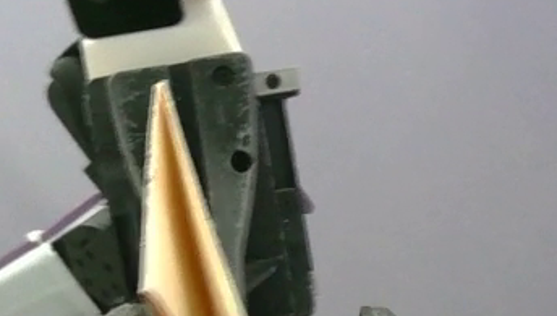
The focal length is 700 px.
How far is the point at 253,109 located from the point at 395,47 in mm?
552

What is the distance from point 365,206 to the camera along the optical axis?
32.20 inches

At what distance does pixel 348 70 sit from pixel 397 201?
0.163 m

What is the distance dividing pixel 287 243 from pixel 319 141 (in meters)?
0.536

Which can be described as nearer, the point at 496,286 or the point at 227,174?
the point at 227,174

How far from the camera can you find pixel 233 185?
9.12 inches

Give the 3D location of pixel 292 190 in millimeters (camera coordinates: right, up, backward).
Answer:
(5, -13, -268)

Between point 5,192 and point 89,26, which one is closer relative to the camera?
point 89,26

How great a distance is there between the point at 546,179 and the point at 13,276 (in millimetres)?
604

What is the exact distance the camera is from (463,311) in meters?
0.857

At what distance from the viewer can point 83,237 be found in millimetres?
384

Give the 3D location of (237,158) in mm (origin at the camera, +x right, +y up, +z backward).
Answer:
(-14, 0, -241)

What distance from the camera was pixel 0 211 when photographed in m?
0.824

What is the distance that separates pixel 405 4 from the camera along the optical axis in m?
0.761

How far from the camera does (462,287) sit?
84.9 cm

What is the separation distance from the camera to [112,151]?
0.261 m

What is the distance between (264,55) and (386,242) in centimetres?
26.0

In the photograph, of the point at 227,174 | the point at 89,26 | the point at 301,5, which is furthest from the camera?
the point at 301,5

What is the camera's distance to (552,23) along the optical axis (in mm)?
773

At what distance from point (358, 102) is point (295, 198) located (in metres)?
0.529

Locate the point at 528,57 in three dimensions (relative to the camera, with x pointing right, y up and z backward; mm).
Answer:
(274, 108, -781)

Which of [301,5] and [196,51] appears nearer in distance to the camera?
[196,51]

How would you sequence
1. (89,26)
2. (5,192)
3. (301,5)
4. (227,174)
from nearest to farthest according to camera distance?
(227,174) → (89,26) → (301,5) → (5,192)
